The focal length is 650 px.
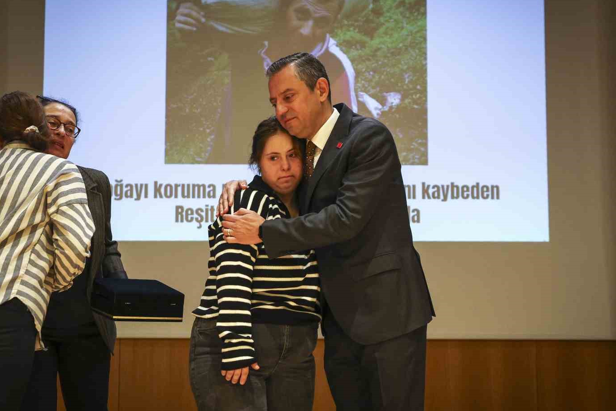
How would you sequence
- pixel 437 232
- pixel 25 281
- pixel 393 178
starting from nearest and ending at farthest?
pixel 25 281, pixel 393 178, pixel 437 232

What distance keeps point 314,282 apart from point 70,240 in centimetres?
69

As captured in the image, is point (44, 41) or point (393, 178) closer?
point (393, 178)

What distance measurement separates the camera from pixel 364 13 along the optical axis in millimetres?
3904

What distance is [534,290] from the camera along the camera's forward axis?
383 cm

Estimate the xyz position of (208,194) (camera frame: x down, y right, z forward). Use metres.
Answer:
(-0.07, -0.59, 3.80)

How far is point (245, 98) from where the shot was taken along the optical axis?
3.89 meters

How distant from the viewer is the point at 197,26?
3.91 m

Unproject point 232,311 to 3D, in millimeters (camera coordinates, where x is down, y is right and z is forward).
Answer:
(278, -199, 1695)

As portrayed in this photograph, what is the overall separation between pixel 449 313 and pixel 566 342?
0.75 m

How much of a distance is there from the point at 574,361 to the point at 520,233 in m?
0.85

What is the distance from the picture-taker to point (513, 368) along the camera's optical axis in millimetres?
3883

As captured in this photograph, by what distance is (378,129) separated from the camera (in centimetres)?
203

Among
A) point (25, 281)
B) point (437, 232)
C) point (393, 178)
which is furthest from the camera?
point (437, 232)

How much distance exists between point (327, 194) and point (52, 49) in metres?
2.66

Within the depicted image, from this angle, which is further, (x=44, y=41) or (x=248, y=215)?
(x=44, y=41)

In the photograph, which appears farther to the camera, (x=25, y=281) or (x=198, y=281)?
(x=198, y=281)

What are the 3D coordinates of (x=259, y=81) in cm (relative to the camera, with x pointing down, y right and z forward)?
(-75, -29, 389)

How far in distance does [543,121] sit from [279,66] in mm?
2372

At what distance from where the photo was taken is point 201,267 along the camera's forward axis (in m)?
3.85

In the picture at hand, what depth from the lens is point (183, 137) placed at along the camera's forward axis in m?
3.85

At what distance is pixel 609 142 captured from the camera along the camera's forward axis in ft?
12.8

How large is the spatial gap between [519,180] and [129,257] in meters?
2.36
